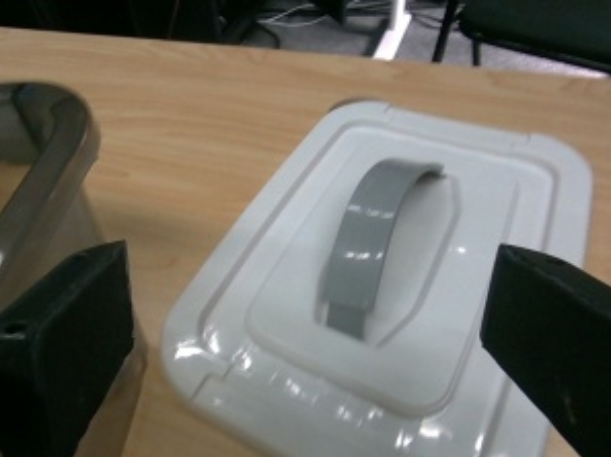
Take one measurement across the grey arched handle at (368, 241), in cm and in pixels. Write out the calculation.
True size ~ 9.3 cm
Edge pixels: (329, 326), (406, 162)
Apparent size = sqrt((406 - 329)**2 + (326 - 162)**2) = 181 px
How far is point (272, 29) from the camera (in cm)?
180.5
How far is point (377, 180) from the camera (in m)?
0.219
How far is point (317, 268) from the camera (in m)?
0.231
